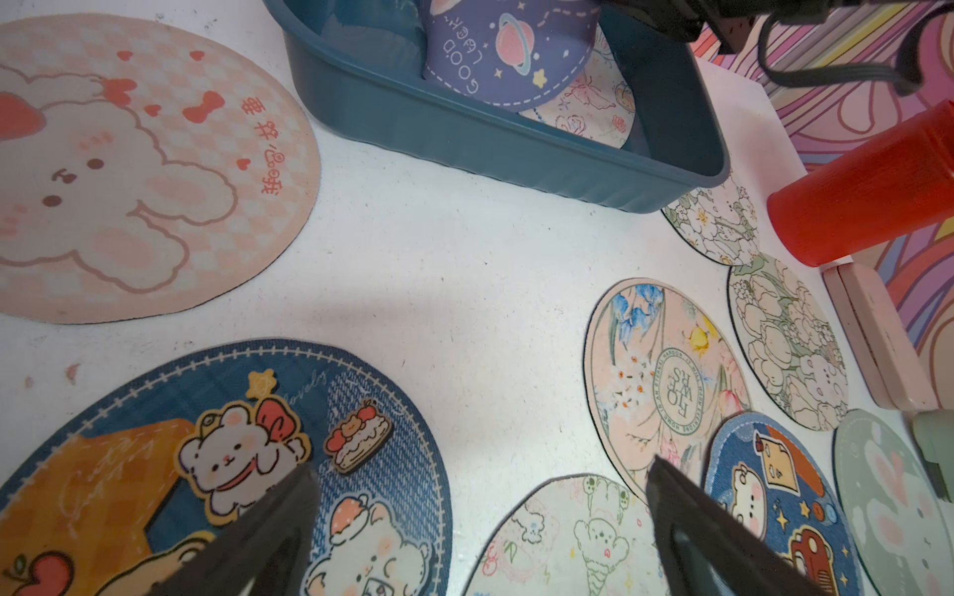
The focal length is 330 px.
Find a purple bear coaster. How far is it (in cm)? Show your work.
Location: (508, 50)
Edge pixels: (428, 55), (590, 55)
Apparent span = 590 - 428 = 162 px
True span ≈ 13.4 cm
Depth = focal length * true span / apparent span = 330 * 13.4 / 162 = 27.3 cm
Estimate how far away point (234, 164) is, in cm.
19.5
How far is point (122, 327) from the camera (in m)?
0.154
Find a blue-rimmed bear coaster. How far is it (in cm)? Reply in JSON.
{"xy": [170, 456], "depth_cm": 14.4}
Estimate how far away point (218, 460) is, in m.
0.150
